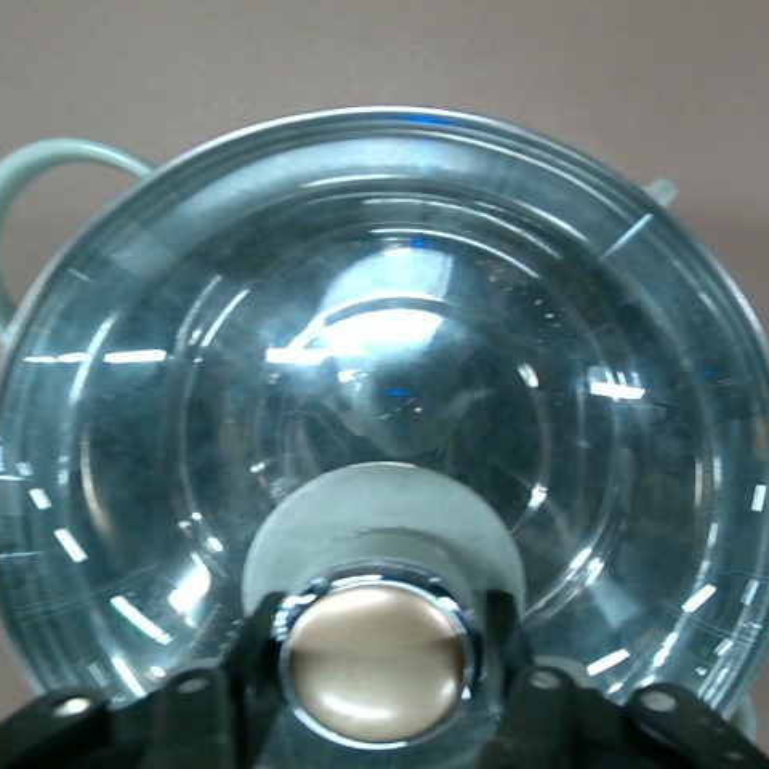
Prompt: Exceeds 90 mm in width: the tan knob seen at (x=378, y=660)?
1: Yes
2: No
Response: 2

